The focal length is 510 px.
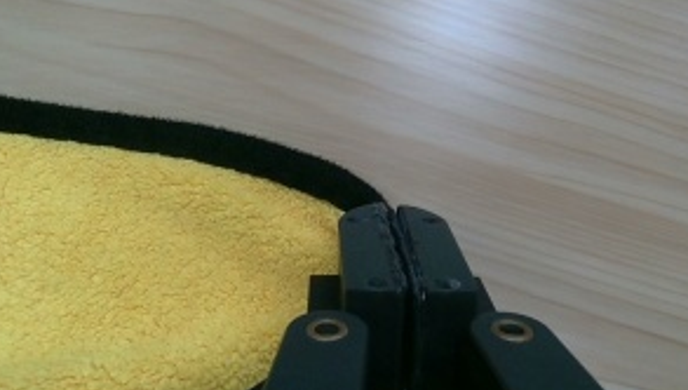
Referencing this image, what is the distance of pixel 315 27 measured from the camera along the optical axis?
0.151 metres

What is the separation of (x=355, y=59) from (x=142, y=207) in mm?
77

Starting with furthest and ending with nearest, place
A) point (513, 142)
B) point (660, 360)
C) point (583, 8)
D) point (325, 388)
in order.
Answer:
point (583, 8) → point (513, 142) → point (660, 360) → point (325, 388)

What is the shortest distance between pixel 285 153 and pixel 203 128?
2.7cm

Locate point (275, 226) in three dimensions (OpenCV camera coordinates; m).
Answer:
(-0.013, 0.006, 0.097)

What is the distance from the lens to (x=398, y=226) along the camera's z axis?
9.5 cm

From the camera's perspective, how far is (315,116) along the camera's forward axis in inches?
5.33

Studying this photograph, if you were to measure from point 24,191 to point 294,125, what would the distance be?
0.063 meters

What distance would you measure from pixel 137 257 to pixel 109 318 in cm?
1.2

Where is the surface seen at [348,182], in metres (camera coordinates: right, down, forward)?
(0.001, -0.003, 0.114)

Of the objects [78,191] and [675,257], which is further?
[675,257]

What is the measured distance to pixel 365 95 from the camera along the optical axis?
0.141 m

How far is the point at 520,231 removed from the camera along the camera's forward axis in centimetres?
12.7

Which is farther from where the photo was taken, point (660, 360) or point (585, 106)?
point (585, 106)

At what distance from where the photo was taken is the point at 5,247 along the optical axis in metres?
0.090

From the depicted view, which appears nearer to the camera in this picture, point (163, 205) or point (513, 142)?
point (163, 205)

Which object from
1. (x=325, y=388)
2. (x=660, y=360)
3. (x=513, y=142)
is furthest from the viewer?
(x=513, y=142)

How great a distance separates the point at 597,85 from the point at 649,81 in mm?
18

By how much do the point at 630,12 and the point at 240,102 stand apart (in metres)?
0.133

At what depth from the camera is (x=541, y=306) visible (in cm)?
11.8

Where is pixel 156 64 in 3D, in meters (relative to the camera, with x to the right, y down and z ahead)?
(-0.050, -0.035, 0.137)

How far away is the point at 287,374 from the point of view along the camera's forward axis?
0.062 metres

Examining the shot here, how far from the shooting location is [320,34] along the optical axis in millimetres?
149
